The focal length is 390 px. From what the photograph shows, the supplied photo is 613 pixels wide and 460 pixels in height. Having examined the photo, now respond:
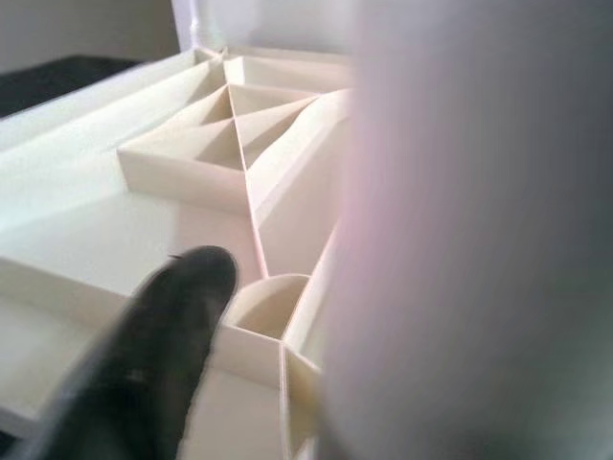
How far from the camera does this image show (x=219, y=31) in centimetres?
48.8

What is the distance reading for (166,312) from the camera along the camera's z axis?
0.234ft
